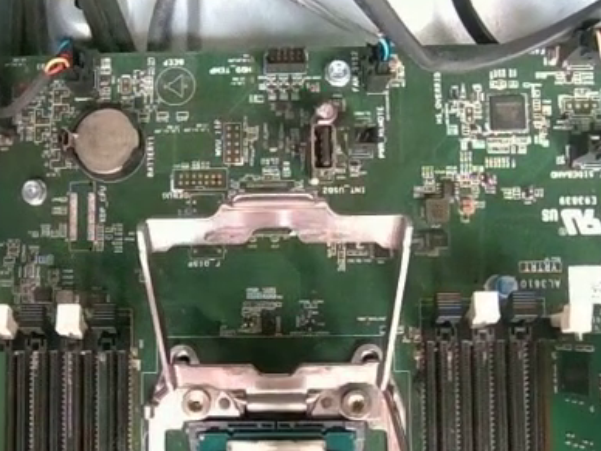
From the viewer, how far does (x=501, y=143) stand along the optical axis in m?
0.20

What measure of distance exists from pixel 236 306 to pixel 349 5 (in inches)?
4.23

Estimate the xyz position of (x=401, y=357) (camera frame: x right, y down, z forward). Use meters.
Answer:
(0.030, 0.039, 0.183)

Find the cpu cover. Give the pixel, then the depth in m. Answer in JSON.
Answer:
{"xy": [276, 223], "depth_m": 0.178}

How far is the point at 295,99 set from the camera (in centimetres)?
19.5

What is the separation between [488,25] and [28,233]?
16.3 centimetres

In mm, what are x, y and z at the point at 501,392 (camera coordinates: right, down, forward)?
(58, 49, 180)

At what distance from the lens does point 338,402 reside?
17.4 centimetres

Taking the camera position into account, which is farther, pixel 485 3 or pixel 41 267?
pixel 485 3

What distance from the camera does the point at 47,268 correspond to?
18.3 centimetres

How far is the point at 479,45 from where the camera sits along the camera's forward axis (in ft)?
0.66

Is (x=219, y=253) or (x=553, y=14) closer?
(x=219, y=253)

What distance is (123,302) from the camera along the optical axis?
0.18 m

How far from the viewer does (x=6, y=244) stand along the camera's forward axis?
0.18 meters

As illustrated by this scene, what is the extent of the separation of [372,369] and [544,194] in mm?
76

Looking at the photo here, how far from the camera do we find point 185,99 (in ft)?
0.64

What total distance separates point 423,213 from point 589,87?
0.212 feet

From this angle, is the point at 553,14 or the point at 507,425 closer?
the point at 507,425
